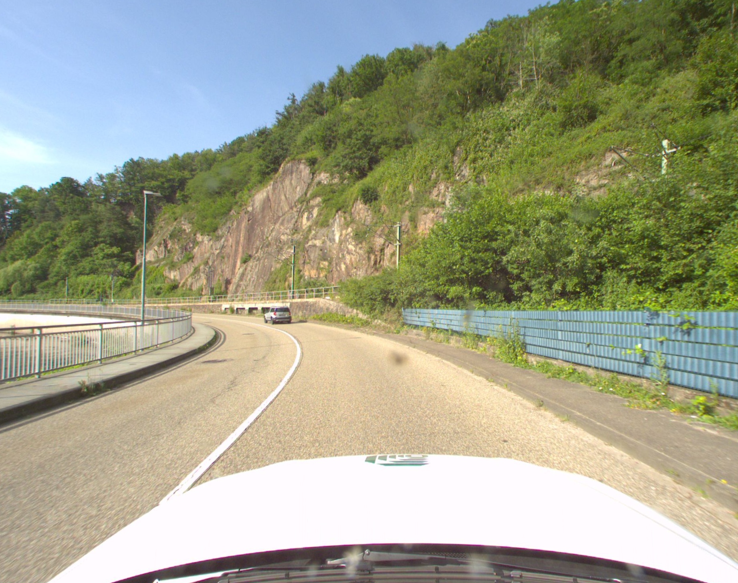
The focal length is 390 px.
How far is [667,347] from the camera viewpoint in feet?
17.1

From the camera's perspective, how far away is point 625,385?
5.80m

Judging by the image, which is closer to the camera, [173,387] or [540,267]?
[173,387]

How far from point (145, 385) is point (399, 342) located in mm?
9988

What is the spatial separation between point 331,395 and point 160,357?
9293 millimetres

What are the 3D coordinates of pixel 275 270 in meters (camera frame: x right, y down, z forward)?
(-15.75, -3.40, 67.34)

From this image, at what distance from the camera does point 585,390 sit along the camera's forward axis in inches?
240

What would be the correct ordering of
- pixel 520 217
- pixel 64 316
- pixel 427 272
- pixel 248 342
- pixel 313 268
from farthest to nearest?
pixel 64 316 > pixel 313 268 > pixel 248 342 > pixel 427 272 > pixel 520 217

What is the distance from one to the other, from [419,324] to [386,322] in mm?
6489

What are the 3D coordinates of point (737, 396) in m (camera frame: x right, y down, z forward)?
(4.37, 1.22, 4.29)

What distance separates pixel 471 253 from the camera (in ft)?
51.6

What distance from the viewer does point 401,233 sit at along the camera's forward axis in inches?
1655

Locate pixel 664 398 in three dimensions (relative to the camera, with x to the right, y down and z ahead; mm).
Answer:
(4077, 1452, 5063)

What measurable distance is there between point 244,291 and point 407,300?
58518 mm

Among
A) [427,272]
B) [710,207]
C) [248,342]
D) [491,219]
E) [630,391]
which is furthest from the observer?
[248,342]

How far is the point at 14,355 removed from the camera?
873cm

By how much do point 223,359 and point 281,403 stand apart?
8.54 m

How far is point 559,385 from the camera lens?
6.63 meters

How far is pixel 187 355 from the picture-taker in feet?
50.0

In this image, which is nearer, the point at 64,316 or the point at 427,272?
the point at 427,272

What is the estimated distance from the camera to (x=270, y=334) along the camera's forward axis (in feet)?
82.7

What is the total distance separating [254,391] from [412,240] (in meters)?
34.4
